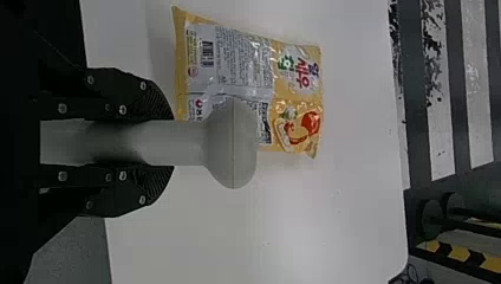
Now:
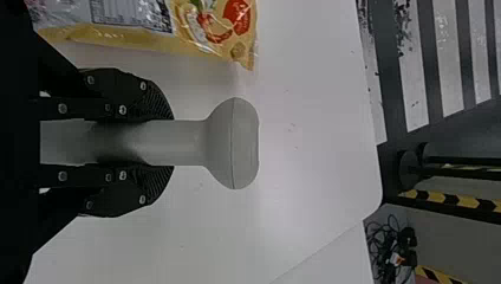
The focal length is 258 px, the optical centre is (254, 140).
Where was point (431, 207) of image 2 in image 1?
[454, 265]
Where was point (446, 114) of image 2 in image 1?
[473, 165]
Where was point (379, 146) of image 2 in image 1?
[404, 192]
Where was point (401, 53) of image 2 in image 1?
[429, 103]
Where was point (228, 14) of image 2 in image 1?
[305, 124]
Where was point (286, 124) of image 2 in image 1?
[333, 196]
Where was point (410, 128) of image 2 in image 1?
[435, 177]
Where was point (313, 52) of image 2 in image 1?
[358, 136]
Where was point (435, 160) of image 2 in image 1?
[459, 212]
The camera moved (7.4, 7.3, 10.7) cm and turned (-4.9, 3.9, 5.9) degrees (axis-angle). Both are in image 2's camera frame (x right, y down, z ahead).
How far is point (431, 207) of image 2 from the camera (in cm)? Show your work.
Same point in image 1: (454, 265)
Lens distortion: small
With the camera's turn undone = (454, 265) rotated by (4.9, -3.9, -5.9) degrees = (431, 215)
Disparity in y = 215 - 207 = 8 px, too small to triangulate
Depth by eye ~ 121.3 cm
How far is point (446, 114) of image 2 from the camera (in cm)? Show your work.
Same point in image 1: (473, 165)
Lens distortion: small
With the camera's turn undone = (473, 165) rotated by (4.9, -3.9, -5.9) degrees = (444, 122)
Disparity in y = 122 - 114 = 8 px, too small to triangulate
Depth by eye ~ 254.3 cm
